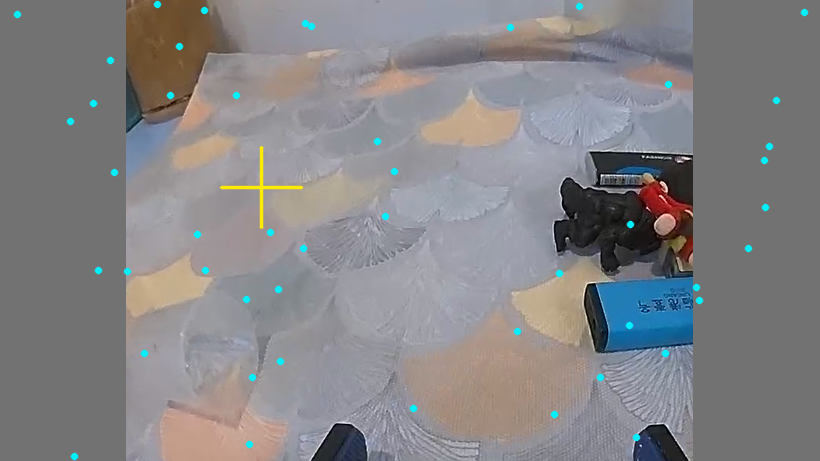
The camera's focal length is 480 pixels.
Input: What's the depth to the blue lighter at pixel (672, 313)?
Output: 13.8 centimeters.
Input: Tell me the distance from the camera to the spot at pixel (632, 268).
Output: 17.2 centimeters.
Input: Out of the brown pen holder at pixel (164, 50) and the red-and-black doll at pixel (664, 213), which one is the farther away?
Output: The brown pen holder.
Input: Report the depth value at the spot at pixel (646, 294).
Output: 14.6 centimeters.
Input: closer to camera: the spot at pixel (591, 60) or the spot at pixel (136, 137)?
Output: The spot at pixel (591, 60).
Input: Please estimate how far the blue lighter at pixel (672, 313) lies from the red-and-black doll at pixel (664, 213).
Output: 4.1 centimeters.
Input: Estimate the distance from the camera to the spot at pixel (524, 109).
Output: 26.7 centimeters.
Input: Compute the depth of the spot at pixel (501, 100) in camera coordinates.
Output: 27.6 centimeters.
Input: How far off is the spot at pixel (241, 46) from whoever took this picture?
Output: 45.7 centimeters.
